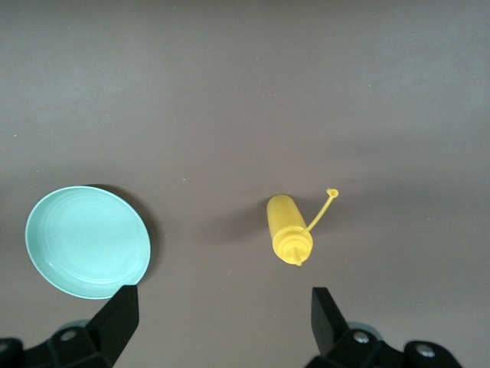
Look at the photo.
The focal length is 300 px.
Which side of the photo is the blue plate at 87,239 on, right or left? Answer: left
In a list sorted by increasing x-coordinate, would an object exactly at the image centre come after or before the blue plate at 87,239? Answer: after
